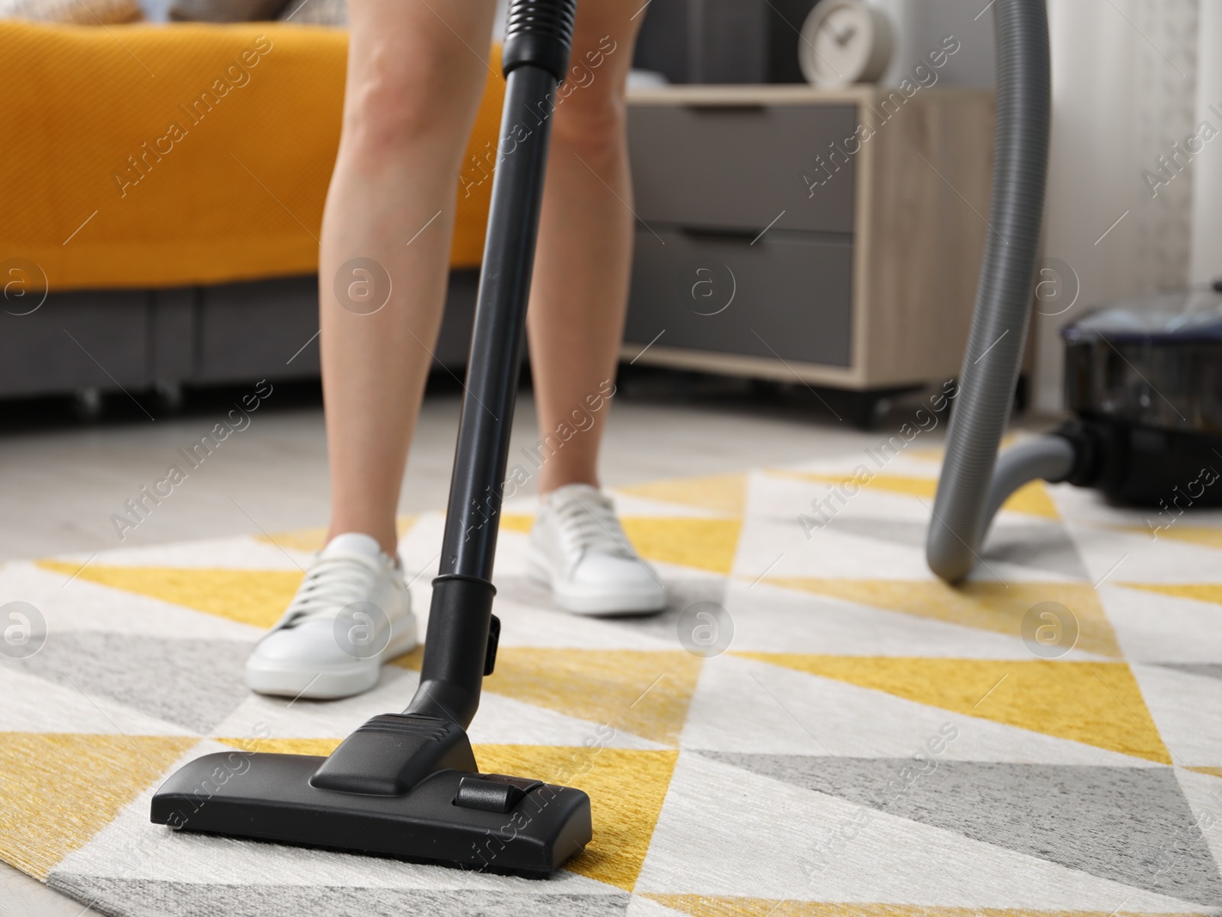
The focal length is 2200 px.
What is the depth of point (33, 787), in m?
1.435
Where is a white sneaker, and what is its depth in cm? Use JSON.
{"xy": [337, 626], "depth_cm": 163.4}
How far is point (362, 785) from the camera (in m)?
1.327
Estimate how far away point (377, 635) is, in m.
1.663
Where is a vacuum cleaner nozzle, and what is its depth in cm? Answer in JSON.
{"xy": [383, 800], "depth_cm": 132.2}
